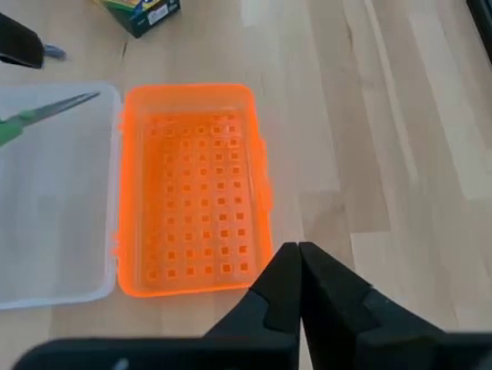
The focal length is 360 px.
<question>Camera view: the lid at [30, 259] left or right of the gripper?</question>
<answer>It's left for the lid at [30, 259].</answer>
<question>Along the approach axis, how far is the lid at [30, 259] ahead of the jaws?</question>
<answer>Still 192mm.</answer>
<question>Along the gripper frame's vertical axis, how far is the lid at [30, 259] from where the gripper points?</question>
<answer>Move the gripper 111mm down.</answer>
